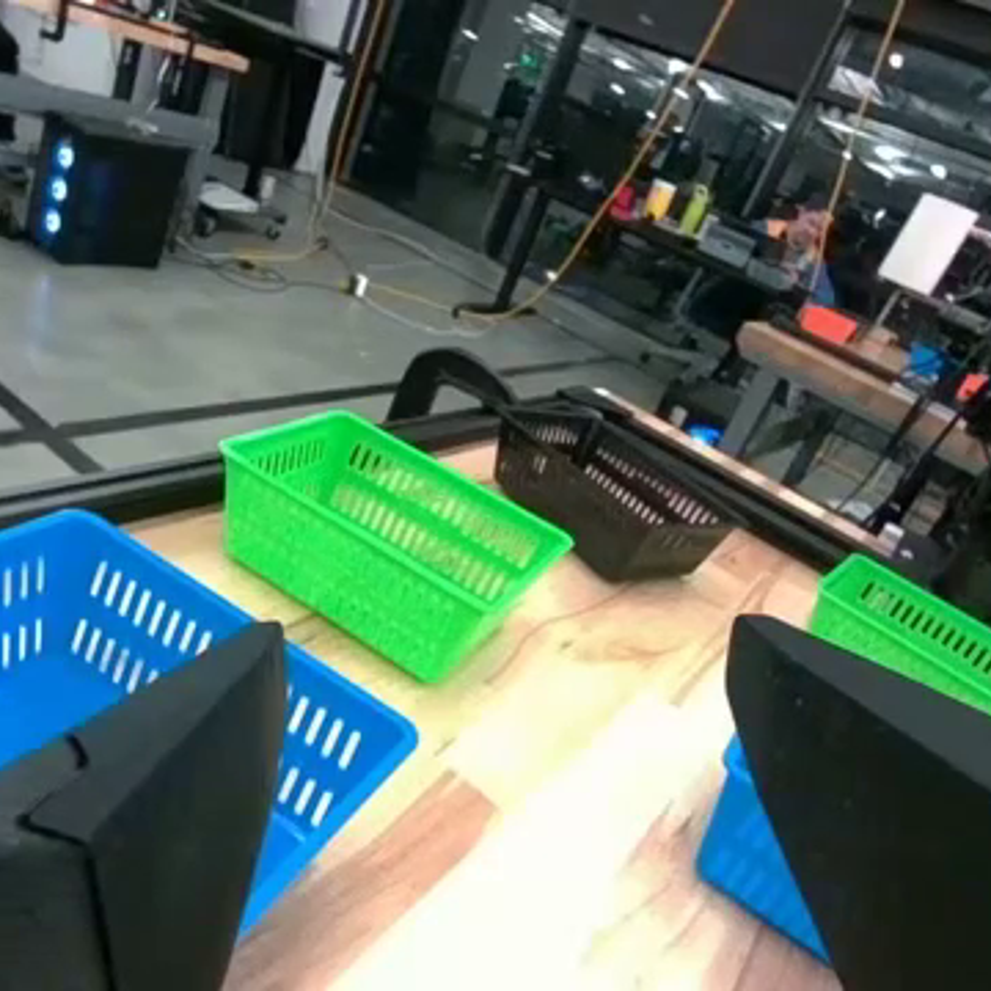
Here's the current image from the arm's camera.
Input: What is the remaining forward travel for the fingers to reach the green basket at (400, 590)? (Unit: inches) Tell me briefly.
Output: Approx. 10 inches.
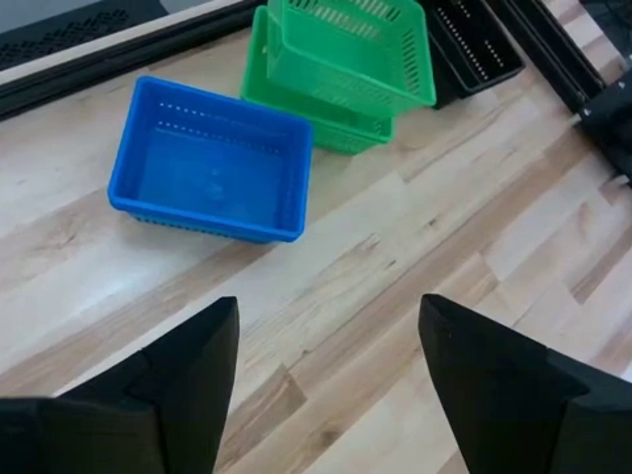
Input: What is the remaining forward travel for the fingers to reach the blue basket at (213, 159)? (Unit: inches) Tell me briefly.
Output: Approx. 13 inches.
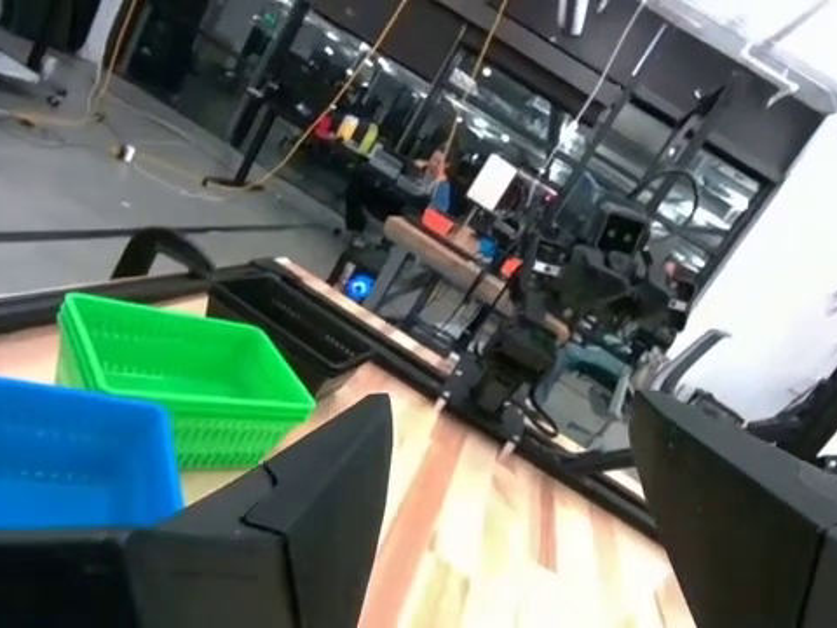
Input: What is the remaining forward travel for the fingers to reach the blue basket at (25, 456)? (Unit: inches) Tell me briefly.
Output: Approx. 6 inches.
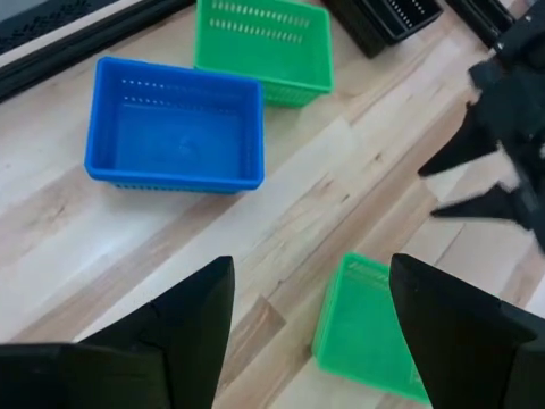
Input: What is the remaining forward travel for the fingers to reach the green basket at (263, 38)? (Unit: inches) Tell me briefly.
Output: Approx. 16 inches.
